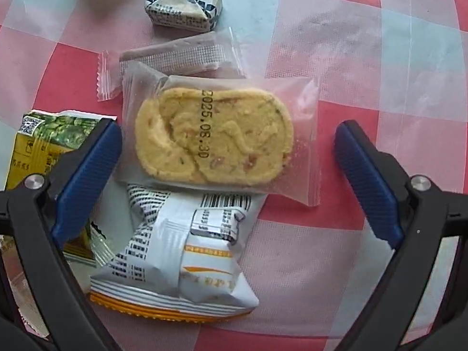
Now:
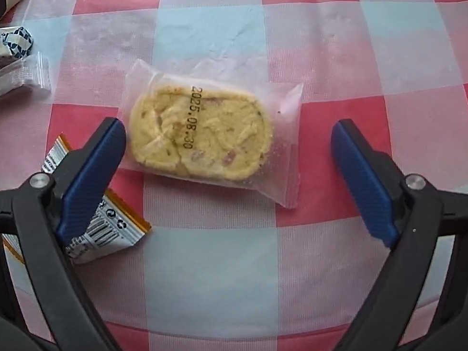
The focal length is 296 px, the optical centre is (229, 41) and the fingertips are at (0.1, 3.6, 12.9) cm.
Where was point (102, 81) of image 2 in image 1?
[328, 75]
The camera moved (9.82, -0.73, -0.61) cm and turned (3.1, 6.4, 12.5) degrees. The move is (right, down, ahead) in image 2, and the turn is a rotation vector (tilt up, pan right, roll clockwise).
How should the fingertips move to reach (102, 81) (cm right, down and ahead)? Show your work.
Same point in image 1: (328, 75)
Lens distortion: large, but it has little effect on this depth
With the camera's turn undone = (328, 75) rotated by (-3.1, -6.4, -12.5) degrees = (300, 72)
Disparity in x = 300 - 102 = 198 px
Pixels from centre = 300 - 229 = 71 px
Depth = (focal length · move right - pixels from centre · move ahead) / disparity = (296 · 9.82 - 71 · (-0.61)) / 198 = (2906.72 - (-43.31)) / 198 = 2950.03 / 198 = 14.9 cm
Right of the camera ≈ -6.9 cm
Down from the camera ≈ 2.2 cm
Offset = (right, down, depth) - fingertips = (-6.9, 2.2, 14.9) - (0.1, 3.6, 12.9) = (-7.0, -1.4, 2.0) cm
Between the fingers? no
